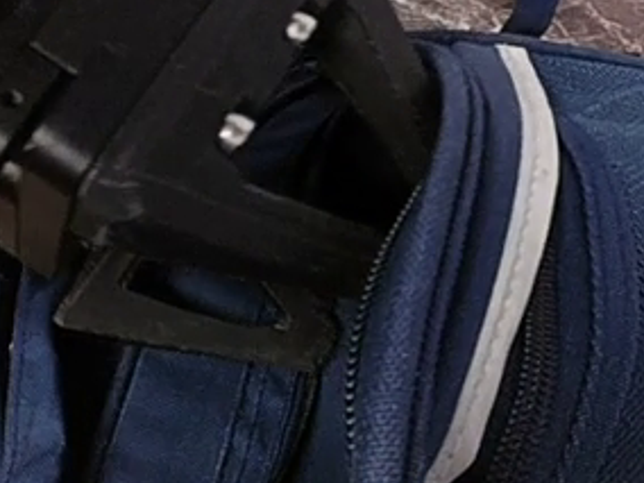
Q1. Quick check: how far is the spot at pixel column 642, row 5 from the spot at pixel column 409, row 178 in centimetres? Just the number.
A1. 31.4

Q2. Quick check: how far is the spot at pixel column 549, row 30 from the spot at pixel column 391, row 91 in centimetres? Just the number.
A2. 27.9

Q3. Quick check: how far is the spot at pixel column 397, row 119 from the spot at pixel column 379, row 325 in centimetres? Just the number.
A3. 4.2

